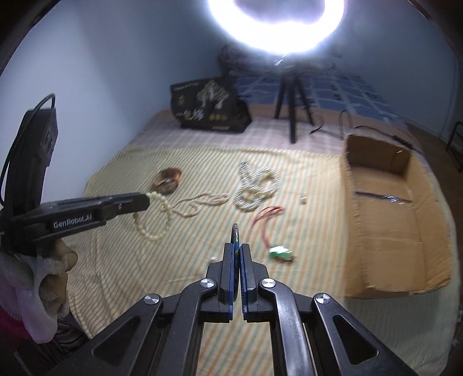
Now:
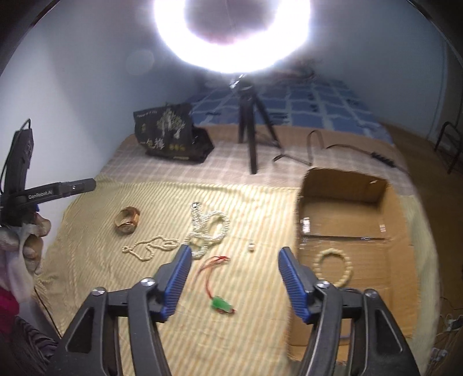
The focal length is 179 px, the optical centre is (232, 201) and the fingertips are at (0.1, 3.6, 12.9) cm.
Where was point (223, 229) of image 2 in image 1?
[274, 184]
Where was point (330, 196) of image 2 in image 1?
[365, 162]
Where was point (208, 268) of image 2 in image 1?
[263, 219]
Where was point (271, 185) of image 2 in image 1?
[313, 151]
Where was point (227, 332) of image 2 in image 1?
[288, 281]
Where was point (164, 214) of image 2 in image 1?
[209, 174]
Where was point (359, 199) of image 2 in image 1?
[387, 168]
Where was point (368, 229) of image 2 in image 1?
[398, 192]
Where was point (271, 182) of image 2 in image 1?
[312, 150]
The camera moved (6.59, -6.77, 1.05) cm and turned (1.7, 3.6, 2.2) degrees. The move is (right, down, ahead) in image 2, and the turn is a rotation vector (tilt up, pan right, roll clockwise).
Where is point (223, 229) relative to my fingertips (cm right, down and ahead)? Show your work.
In image 1: (274, 184)
Lens distortion: small
With the camera's turn undone = (274, 184) rotated by (-1.7, -3.6, -2.2) degrees = (262, 188)
Disparity in y = 188 - 229 = -41 px
Pixels from centre = 188 - 201 = -13 px
Depth = (focal length × move down - pixels from centre × move ahead) / disparity = (179 × (-6.77) - (-13) × 1.05) / (-41) = (-1211.83 - (-13.65)) / (-41) = -1198.18 / (-41) = 29.2 cm
Right of the camera = (x - centre x) × depth / focal length = (223 - 232) × 29.2 / 179 = -1.5 cm
Down from the camera = (y - centre y) × depth / focal length = (229 - 201) × 29.2 / 179 = 4.6 cm
From the fingertips = (right, down, depth) - fingertips = (-1.5, 4.6, 29.2) - (0.1, 3.6, 12.9) = (-1.6, 1.0, 16.3) cm
Between the fingers? no
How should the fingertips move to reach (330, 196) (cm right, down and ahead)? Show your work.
In image 1: (365, 162)
Lens distortion: too large to triangulate
Depth by eye ≈ 28.1 cm
Right of the camera ≈ 17.3 cm
Down from the camera ≈ -0.9 cm
From the fingertips = (right, down, depth) - fingertips = (17.3, -0.9, 28.1) - (0.1, 3.6, 12.9) = (17.2, -4.5, 15.2) cm
Between the fingers? no
